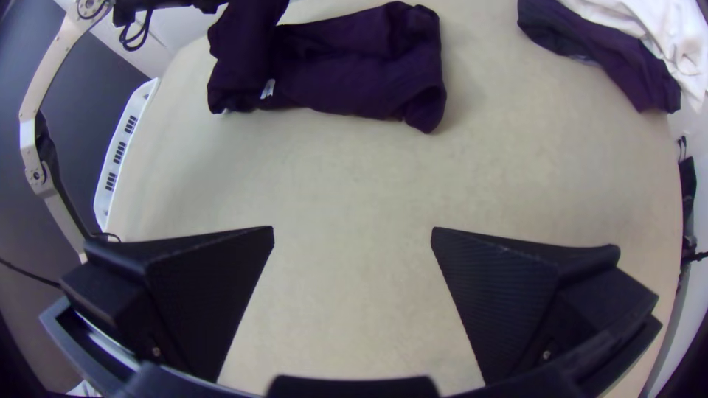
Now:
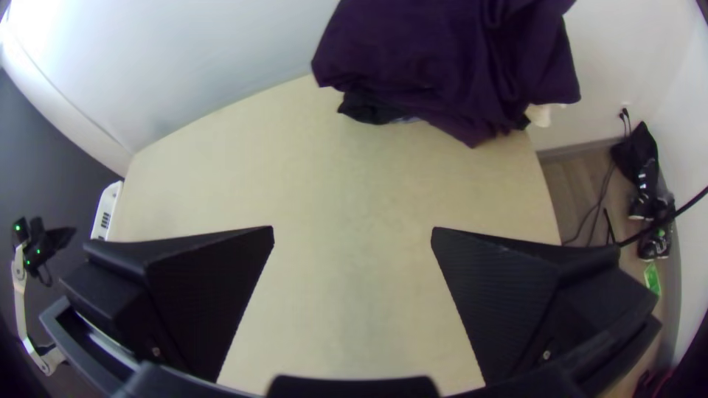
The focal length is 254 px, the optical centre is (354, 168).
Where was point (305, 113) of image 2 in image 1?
[462, 14]
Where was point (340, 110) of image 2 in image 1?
[518, 23]
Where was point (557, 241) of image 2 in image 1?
[680, 226]
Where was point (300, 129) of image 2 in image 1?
[459, 29]
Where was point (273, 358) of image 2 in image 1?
[404, 335]
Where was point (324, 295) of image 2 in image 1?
hidden
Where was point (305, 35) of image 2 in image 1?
out of view
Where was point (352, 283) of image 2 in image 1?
[545, 231]
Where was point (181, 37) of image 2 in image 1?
out of view
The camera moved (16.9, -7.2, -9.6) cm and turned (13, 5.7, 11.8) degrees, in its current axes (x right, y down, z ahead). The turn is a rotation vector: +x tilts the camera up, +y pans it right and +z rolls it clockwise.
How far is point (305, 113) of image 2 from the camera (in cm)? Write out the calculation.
Match in image 1: (462, 14)
Lens distortion: too large to triangulate
Depth ≈ 44.2 cm
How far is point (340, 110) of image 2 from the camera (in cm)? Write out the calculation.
Match in image 1: (518, 23)
Lens distortion: too large to triangulate
Depth ≈ 38.0 cm
